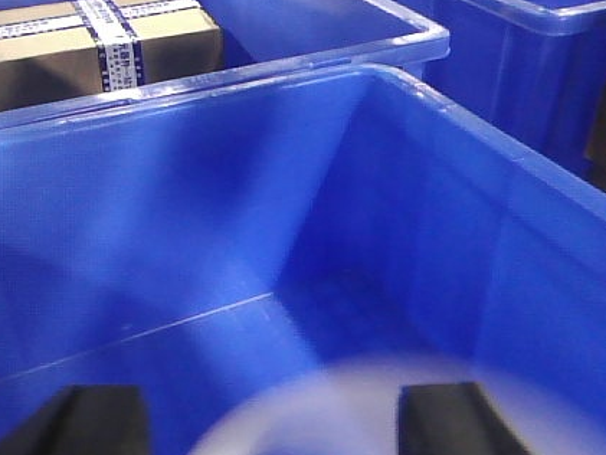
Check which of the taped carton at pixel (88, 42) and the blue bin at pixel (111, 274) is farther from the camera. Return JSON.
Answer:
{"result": "taped carton"}
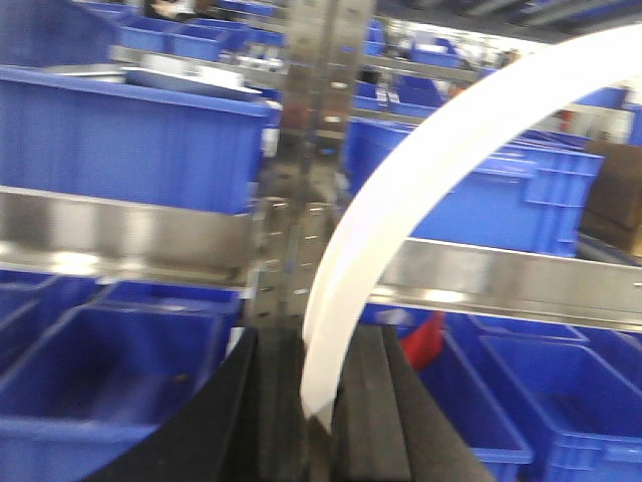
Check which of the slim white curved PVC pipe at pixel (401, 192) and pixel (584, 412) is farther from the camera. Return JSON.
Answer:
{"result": "pixel (584, 412)"}
